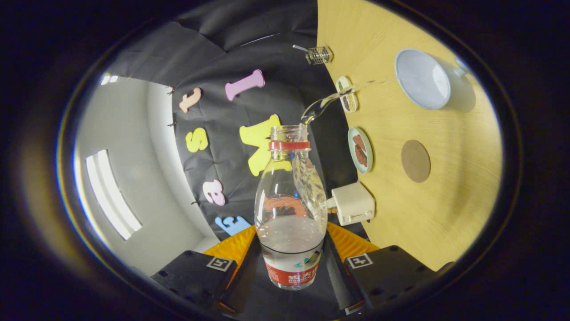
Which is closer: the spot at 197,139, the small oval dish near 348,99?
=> The small oval dish near 348,99.
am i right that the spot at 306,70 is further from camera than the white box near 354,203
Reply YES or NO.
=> YES.
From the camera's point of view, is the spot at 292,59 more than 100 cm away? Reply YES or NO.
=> NO.
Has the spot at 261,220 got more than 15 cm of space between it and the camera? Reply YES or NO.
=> NO.
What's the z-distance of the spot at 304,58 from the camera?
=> About 64.8 cm.
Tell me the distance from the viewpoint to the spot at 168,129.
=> About 104.5 cm.
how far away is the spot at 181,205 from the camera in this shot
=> About 126.3 cm.
